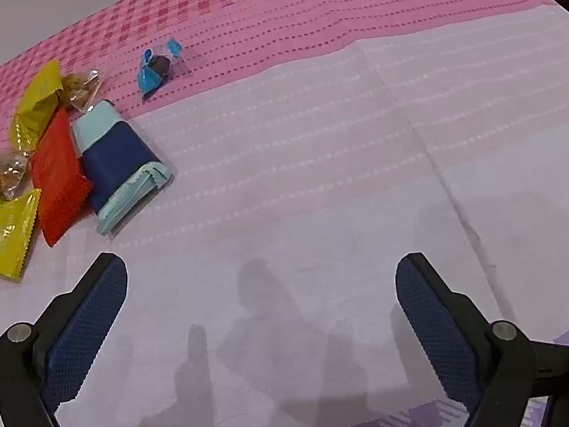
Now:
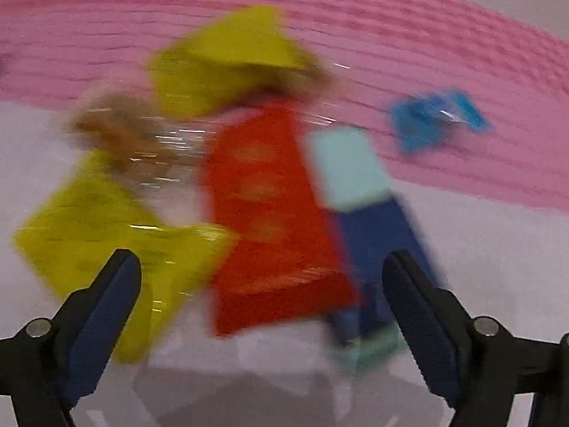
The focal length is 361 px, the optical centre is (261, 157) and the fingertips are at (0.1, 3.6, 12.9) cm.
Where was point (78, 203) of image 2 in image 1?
out of view
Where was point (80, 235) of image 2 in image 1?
out of view
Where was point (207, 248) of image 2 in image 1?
[31, 203]
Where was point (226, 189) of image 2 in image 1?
[38, 171]
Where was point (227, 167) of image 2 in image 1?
[38, 160]
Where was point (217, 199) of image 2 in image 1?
[35, 178]
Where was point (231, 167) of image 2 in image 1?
[39, 159]
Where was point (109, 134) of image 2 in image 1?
out of view
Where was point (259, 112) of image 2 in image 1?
[53, 125]
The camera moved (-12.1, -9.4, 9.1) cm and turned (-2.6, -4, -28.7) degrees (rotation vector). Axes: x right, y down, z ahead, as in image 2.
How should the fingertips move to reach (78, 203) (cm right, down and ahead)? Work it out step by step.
Same point in image 1: out of view, so can't triangulate
Depth by eye ≈ 15.2 cm
Right of the camera ≈ -8.6 cm
Down from the camera ≈ 2.2 cm
From the fingertips = (right, down, depth) - fingertips = (-8.6, 2.2, 15.2) - (0.1, 3.6, 12.9) = (-8.7, -1.4, 2.3) cm
Is that point where the fingertips would close? no
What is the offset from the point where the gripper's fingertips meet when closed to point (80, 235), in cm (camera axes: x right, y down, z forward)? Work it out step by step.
Same point in image 1: out of view, so can't triangulate
Depth by eye ≈ 14.0 cm
Right of the camera ≈ -7.9 cm
Down from the camera ≈ 3.4 cm
From the fingertips = (right, down, depth) - fingertips = (-7.9, 3.4, 14.0) - (0.1, 3.6, 12.9) = (-8.0, -0.2, 1.1) cm
Is that point where the fingertips would close? no
